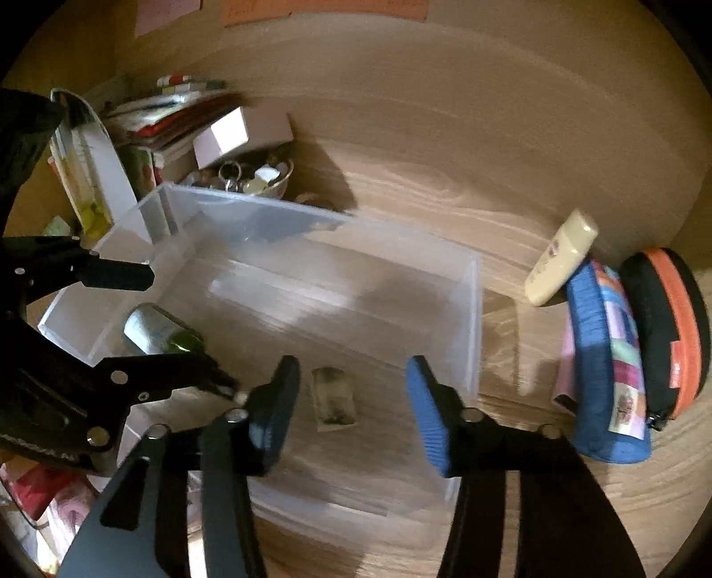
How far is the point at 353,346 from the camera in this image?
0.639 feet

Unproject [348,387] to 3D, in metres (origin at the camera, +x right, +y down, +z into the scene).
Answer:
(-0.002, 0.056, 0.161)

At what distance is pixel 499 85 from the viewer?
0.145 m

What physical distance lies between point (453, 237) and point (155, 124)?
1.005 feet

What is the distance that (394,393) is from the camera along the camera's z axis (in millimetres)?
175

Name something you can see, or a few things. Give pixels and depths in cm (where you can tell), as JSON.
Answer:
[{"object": "green labelled bottle", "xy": [155, 334], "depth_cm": 13.5}, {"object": "small clear block", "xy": [334, 400]}, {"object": "clear plastic bin", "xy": [471, 320]}, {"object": "cream tube", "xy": [560, 258], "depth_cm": 18.4}]

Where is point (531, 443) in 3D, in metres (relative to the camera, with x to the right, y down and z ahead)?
(0.056, 0.046, 0.063)

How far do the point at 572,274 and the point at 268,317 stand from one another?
0.878 feet

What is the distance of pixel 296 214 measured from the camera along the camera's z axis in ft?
0.549

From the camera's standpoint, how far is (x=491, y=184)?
213mm

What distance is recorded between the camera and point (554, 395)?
0.169 meters

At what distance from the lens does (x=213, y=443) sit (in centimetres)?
6.2

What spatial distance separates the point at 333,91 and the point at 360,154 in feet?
0.226

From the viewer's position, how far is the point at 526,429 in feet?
0.519

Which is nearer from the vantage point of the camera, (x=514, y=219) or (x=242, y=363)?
(x=242, y=363)

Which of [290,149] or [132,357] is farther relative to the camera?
[290,149]

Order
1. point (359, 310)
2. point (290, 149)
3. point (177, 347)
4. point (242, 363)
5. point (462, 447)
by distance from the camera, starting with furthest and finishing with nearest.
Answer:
point (290, 149)
point (359, 310)
point (242, 363)
point (177, 347)
point (462, 447)

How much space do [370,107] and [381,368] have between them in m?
0.218
